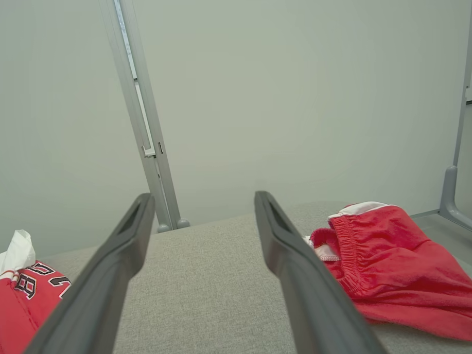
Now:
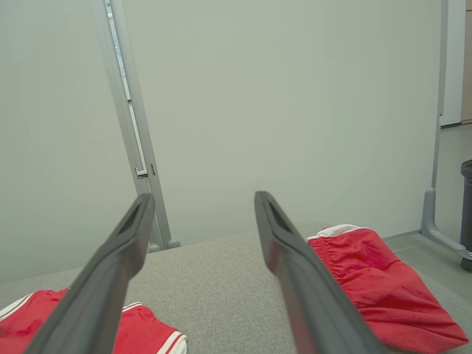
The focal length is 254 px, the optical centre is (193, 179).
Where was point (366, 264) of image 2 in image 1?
[394, 244]
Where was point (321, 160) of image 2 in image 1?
[338, 137]
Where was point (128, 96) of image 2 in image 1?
[135, 74]
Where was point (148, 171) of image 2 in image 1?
[156, 150]
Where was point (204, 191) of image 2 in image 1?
[214, 170]
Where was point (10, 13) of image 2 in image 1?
out of view
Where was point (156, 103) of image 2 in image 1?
[162, 77]
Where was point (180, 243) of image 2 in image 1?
[190, 223]
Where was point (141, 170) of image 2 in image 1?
[149, 149]
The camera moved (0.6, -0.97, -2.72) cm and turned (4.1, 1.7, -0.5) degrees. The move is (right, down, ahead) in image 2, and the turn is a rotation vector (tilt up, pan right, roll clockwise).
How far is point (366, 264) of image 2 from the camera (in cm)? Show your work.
Match in image 1: (394, 244)
Lens distortion: too large to triangulate
Estimated depth ≈ 33.5 cm
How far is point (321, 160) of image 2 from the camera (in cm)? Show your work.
Match in image 1: (338, 137)
Lens distortion: small
With the camera's turn undone = (338, 137) rotated by (-4.1, -1.7, 0.5) degrees = (327, 157)
Disparity in x = 327 - 321 = 6 px, too small to triangulate
Estimated depth ≈ 82.5 cm
